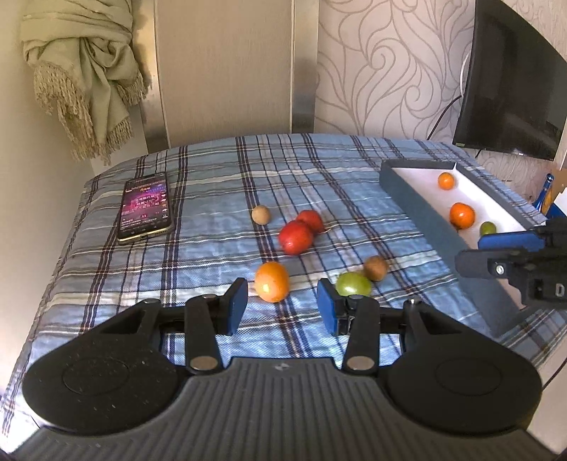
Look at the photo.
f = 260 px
[request] Need depth of the orange located at 272,282 from the camera. (Unit: cm) Answer in JSON.
[reply] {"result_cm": 21.8}
[request] What's the range from the camera to the phone located at 145,206 (cm)? Answer in JSON.
[reply] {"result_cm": 33.1}
[request] What depth would a depth sensor at the camera report for the plaid cloth located at 198,255 (cm)? Answer in JSON.
[reply] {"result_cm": 27.1}
[request] What's the depth to the brown fruit located at 376,268 (cm)? Answer in JSON.
[reply] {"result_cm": 23.9}
